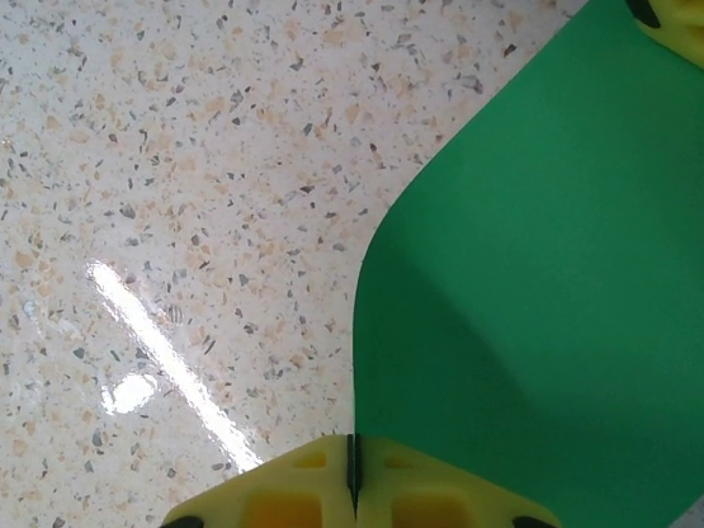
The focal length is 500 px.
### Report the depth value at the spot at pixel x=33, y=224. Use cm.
Around 13.5 centimetres.

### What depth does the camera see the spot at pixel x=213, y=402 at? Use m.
Looks like 0.125 metres.

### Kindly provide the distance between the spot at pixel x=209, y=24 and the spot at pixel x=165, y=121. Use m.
Around 0.028 metres, point to point.

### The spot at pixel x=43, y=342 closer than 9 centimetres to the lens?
no

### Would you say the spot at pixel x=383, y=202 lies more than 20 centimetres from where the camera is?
no

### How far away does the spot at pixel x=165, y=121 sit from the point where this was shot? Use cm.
It's about 13.2 centimetres away.

